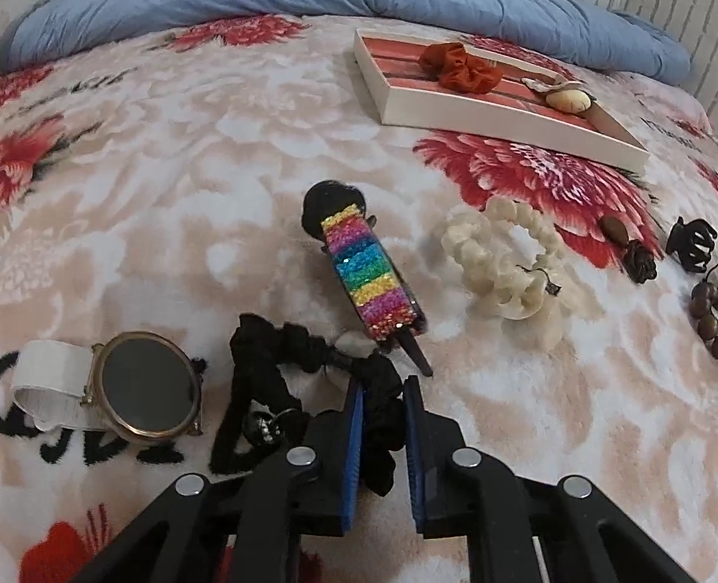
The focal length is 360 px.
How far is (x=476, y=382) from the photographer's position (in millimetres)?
144

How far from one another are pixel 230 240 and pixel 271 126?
12.2 cm

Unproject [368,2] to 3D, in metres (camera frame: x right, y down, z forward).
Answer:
(0.008, -0.623, 0.594)

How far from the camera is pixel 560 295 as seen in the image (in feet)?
0.537

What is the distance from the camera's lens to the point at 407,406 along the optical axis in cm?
9.6

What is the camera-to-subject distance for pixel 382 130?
0.878 ft

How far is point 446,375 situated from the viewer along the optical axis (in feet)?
0.477

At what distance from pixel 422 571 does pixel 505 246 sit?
17.6 cm

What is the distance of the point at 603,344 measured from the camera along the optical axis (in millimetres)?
163

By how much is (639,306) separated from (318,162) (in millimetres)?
235

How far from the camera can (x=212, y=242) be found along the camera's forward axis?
0.570ft

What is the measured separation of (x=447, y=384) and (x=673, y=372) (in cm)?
15.6

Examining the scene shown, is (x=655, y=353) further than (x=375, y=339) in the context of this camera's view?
Yes

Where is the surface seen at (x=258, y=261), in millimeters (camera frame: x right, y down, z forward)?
(-49, -14, 171)

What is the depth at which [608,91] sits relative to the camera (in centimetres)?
60.5

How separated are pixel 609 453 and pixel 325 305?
0.151m

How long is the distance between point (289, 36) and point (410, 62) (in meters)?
0.217

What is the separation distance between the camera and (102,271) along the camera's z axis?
0.509 feet

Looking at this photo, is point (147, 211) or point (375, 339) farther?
point (147, 211)

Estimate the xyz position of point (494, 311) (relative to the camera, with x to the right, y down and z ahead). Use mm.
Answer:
(63, 9, 160)

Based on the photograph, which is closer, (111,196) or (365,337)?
(365,337)

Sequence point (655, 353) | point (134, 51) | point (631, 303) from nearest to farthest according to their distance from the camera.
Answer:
point (655, 353), point (631, 303), point (134, 51)

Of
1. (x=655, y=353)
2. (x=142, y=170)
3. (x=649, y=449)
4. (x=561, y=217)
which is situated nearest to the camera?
(x=649, y=449)
